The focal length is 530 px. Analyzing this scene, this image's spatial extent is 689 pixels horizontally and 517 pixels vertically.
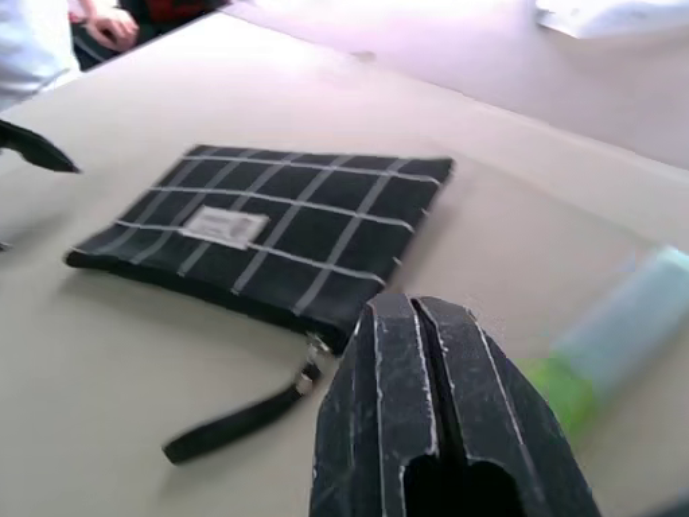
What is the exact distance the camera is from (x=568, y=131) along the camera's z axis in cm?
30.7

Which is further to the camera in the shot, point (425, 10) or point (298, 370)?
point (425, 10)

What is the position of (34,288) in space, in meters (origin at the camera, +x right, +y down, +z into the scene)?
(-0.200, 0.020, 0.351)

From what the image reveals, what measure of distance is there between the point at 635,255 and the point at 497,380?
19.1 cm

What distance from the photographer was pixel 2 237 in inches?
16.31

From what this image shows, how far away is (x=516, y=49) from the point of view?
395mm

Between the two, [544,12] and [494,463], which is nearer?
[494,463]

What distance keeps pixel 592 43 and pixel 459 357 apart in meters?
0.38

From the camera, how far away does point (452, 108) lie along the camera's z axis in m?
0.36

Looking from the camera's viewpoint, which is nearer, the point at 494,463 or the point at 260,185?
the point at 494,463

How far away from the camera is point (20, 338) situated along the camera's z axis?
317mm

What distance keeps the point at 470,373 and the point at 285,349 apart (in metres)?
0.18

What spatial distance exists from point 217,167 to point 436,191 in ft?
0.53

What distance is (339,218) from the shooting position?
0.28 metres

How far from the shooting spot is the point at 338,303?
0.24 meters

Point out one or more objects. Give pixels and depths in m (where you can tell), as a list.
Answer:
- table [82,387]
- highlighter [626,330]
- grid pouch [269,232]: 0.292 m

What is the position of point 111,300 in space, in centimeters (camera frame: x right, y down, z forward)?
(-13.6, 2.5, 31.5)

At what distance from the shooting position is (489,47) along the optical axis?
0.41 metres
